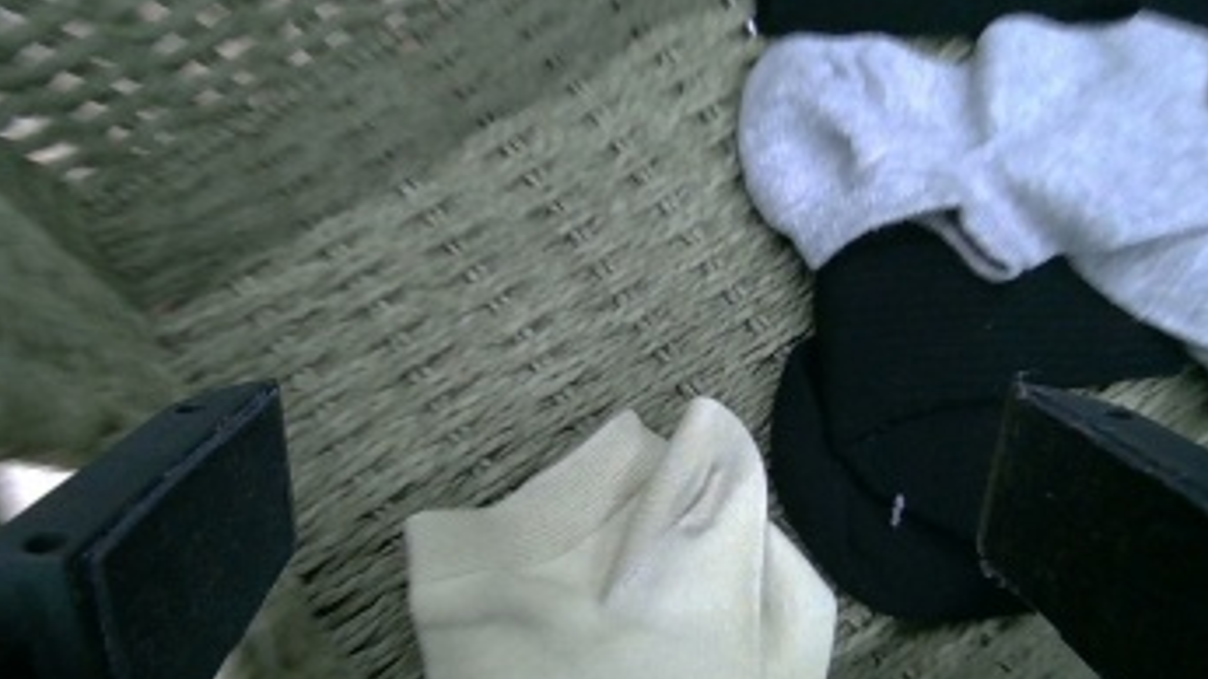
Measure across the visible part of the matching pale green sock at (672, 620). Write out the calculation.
True size ≈ 9.8 cm
Endpoints: (424, 659), (833, 595)
Size in the image = sqrt((833 - 424)^2 + (659 - 595)^2) = 414 px
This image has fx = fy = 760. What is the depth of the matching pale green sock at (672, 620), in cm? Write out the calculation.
Distance from the camera = focal length * true size / size in the image = 760 * 9.8 / 414 = 18.0 cm
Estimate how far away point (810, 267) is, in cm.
20.6
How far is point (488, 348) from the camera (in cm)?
19.7
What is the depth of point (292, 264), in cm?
19.6
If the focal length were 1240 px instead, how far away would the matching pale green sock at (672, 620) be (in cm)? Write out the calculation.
Distance from the camera = focal length * true size / size in the image = 1240 * 9.8 / 414 = 29.4 cm
